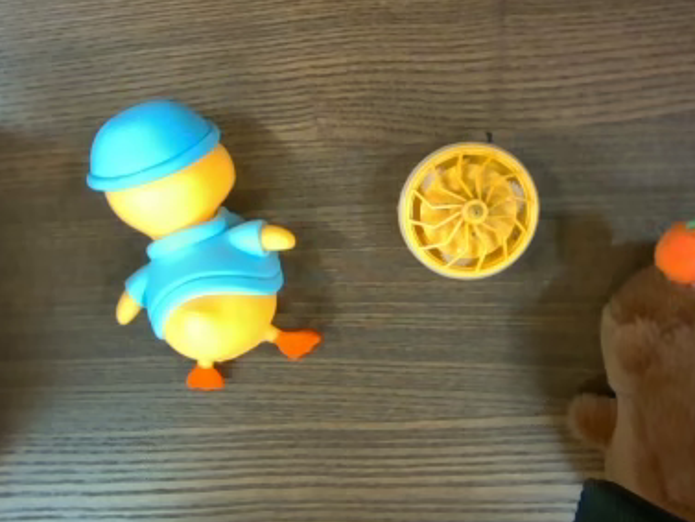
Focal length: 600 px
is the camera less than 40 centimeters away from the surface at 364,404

Yes

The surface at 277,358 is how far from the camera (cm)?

About 26 centimeters.

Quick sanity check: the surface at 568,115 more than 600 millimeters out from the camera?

No

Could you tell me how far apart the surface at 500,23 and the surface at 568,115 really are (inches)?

Around 2 inches, point to point.

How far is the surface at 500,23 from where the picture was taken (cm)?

Close to 25 centimeters.

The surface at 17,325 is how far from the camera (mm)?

Maybe 263 millimeters.

